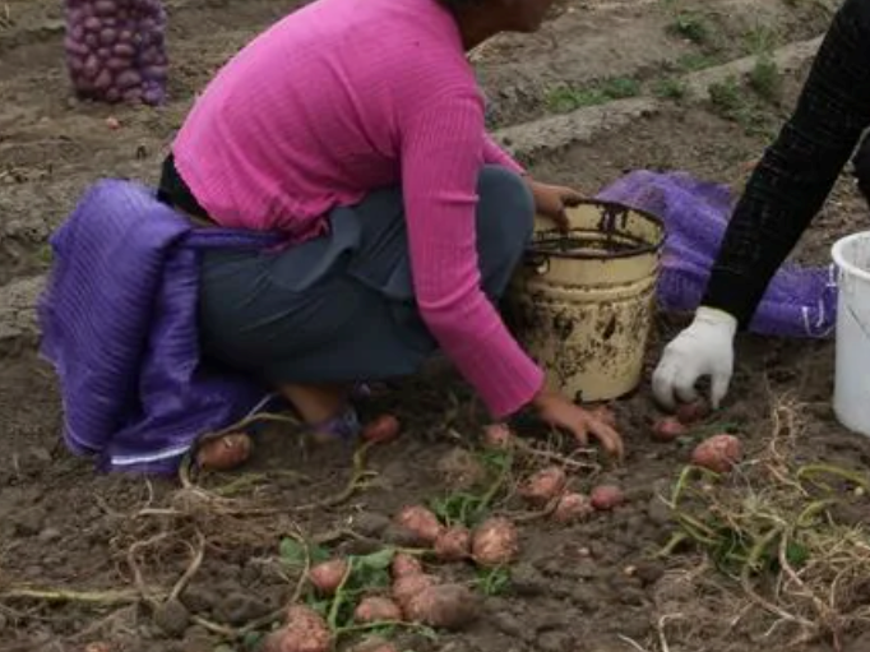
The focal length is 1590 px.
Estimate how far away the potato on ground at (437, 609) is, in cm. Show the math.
Edge pixels: (404, 603), (480, 608)
Actual size ≈ 11.9 cm
Apparent size = √((480 − 404)² + (608 − 603)²) = 76 px
Depth = focal length × actual size / apparent size = 1590 × 11.9 / 76 = 249.0 cm
